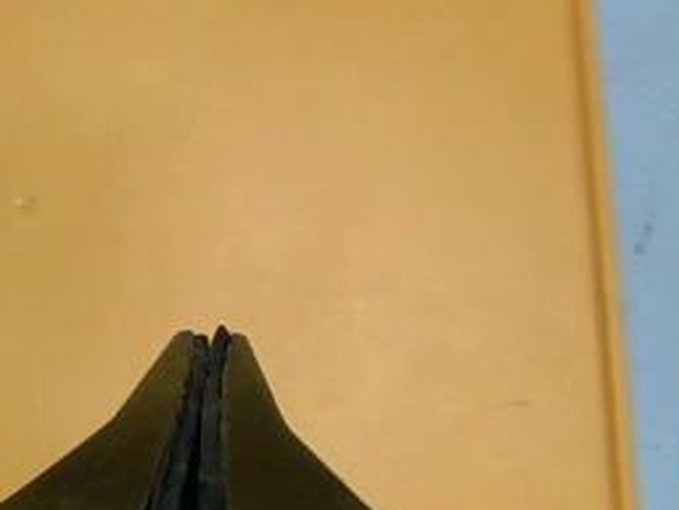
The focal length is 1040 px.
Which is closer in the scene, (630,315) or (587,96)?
(587,96)

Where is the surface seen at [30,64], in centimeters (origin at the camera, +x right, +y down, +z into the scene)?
(-6.6, -4.1, 21.5)

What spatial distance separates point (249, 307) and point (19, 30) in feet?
0.26

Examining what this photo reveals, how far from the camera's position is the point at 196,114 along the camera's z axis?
21.1 cm

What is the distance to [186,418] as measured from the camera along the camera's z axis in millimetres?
107

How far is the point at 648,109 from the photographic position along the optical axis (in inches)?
18.48

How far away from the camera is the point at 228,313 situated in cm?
19.8

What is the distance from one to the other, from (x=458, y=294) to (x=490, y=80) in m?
0.05

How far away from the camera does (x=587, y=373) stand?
0.20 metres

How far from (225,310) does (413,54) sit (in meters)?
0.07

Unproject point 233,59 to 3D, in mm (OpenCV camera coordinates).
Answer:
(-22, -41, 215)

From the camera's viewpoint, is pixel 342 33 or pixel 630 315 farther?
pixel 630 315

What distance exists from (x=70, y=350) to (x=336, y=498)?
0.391 ft

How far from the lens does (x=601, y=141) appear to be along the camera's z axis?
207 mm

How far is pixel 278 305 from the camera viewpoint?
0.20 meters

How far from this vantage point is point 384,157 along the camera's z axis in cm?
20.8

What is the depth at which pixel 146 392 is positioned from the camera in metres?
0.12

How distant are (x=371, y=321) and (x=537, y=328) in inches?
1.22

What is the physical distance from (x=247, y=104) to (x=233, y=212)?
24 millimetres

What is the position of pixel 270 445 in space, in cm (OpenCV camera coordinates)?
(-0.7, 1.8, 10.0)
